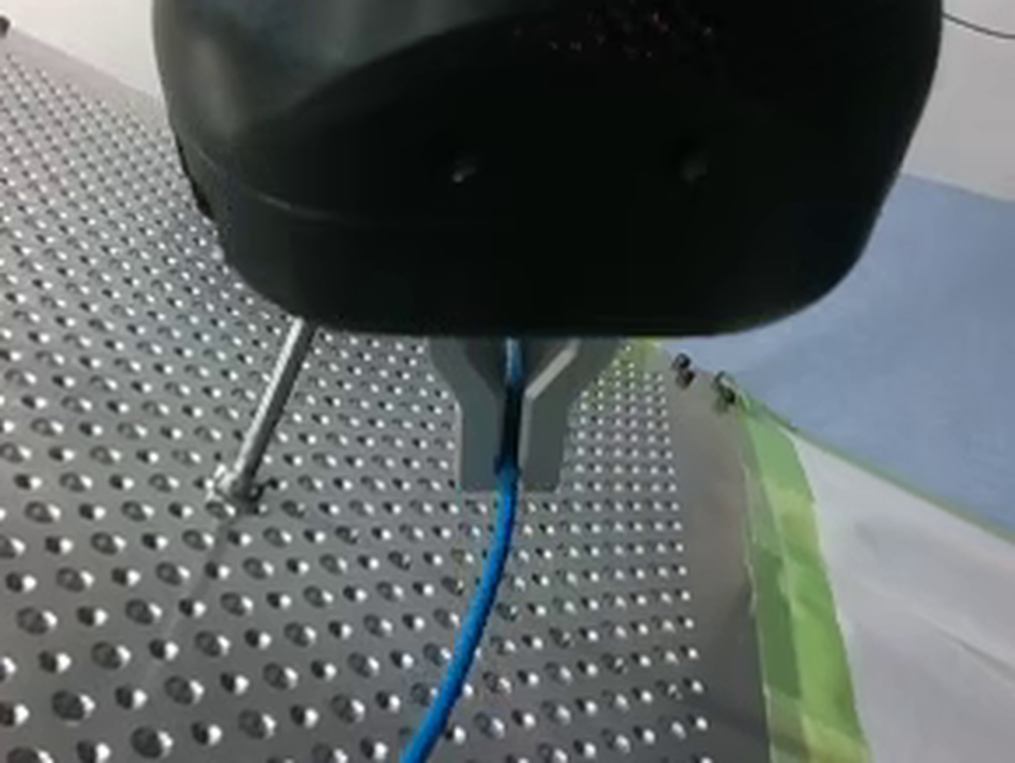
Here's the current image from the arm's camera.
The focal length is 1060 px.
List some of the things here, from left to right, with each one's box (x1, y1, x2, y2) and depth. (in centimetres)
- metal rod: [214, 318, 315, 500], 34.8 cm
- green tape: [616, 340, 662, 371], 68.7 cm

